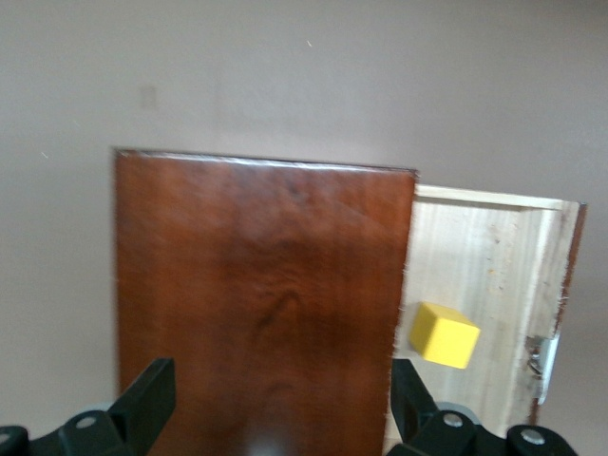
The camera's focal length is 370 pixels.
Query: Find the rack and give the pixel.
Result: can't see any rack
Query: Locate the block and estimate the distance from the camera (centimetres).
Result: [444, 334], 37.8 cm
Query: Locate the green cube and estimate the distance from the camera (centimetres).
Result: not in this picture
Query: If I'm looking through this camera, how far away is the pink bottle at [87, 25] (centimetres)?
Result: not in frame
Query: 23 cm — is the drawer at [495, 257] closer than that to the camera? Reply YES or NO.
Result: NO
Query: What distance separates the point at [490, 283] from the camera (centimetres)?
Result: 42.6 cm
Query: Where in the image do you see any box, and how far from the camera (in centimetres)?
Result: [256, 286], 32.4 cm
